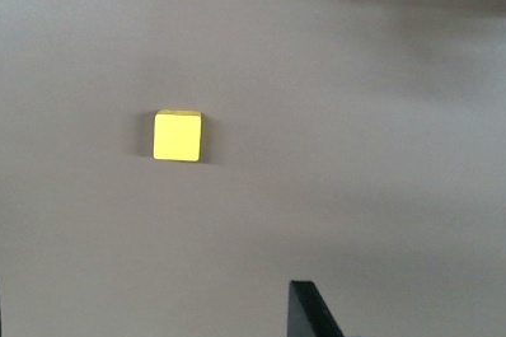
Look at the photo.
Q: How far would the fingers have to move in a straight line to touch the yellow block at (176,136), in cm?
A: 37.2 cm
